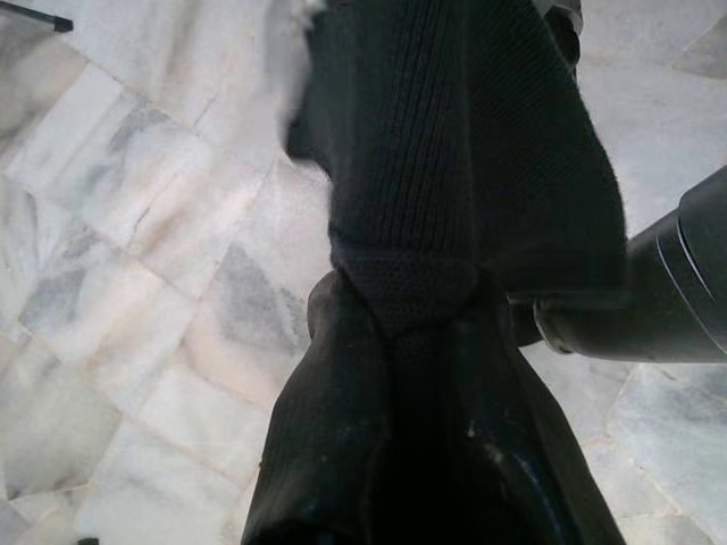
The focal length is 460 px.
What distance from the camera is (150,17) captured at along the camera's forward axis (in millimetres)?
899

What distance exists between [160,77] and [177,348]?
52.6 centimetres

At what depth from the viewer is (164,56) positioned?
88.7cm

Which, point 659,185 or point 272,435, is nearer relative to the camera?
point 272,435

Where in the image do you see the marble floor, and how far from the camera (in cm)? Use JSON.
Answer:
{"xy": [126, 260], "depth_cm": 87.9}

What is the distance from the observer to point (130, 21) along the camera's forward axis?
0.91 metres

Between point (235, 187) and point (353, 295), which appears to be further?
point (235, 187)

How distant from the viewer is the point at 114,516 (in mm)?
859

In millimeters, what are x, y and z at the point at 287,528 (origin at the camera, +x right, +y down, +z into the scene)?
(-11, 36, 64)

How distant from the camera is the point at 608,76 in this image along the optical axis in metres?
0.71

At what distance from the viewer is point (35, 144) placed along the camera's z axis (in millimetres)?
940

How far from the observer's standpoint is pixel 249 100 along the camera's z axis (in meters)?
0.84

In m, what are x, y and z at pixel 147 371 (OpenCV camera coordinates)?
(-0.413, 0.184, 0.855)

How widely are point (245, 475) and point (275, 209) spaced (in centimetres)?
47.1

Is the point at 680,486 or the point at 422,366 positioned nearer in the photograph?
the point at 422,366

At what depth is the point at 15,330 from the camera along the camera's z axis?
933mm

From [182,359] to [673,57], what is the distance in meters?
0.95

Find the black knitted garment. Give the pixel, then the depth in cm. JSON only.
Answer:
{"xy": [453, 147], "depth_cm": 7.0}

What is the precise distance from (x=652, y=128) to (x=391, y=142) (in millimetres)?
779
